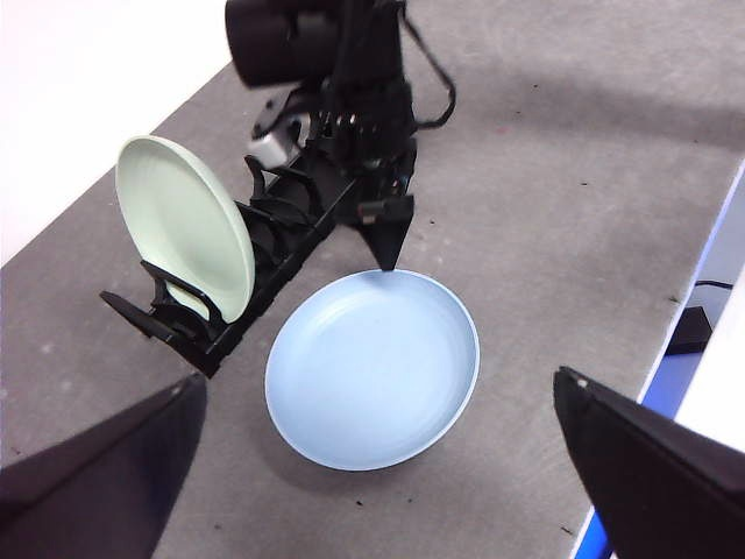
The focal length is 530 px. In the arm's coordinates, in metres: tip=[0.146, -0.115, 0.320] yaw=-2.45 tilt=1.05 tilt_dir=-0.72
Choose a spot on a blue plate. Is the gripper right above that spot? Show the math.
Blue plate: pixel (374, 363)
Going straight down, the gripper lands: below the picture
Offset right in the picture ≈ -0.093 m
Offset up in the picture ≈ 0.189 m
Picture right, in the arm's axes = (cos(yaw), sin(yaw)) = (cos(-2.45), sin(-2.45)) = (-0.770, -0.638)
Picture up, in the arm's axes = (-sin(yaw), cos(yaw)) = (0.638, -0.770)
Move = offset right × picture right + offset up × picture up = -0.093 × (-0.770, -0.638) + 0.189 × (0.638, -0.770) = (0.192, -0.086) m
Goal = tip + move = (0.146, -0.115) + (0.192, -0.086) = (0.338, -0.201) m
Length of the move = √(0.192² + (-0.086)²) = 0.210 m
Lined up (within 0.02 m)? 0.210 ≥ 0.02, so no
